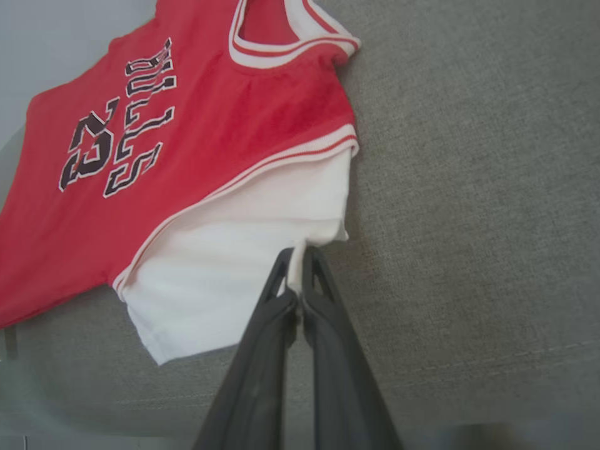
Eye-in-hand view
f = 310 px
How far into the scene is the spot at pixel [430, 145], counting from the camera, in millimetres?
139 mm
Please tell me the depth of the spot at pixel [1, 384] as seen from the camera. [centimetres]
27.3 cm
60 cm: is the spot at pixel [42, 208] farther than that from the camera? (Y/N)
N
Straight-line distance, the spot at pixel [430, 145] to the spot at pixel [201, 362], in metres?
0.164 m
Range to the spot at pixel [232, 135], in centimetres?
18.5 cm
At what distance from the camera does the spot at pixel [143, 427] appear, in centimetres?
18.7 cm
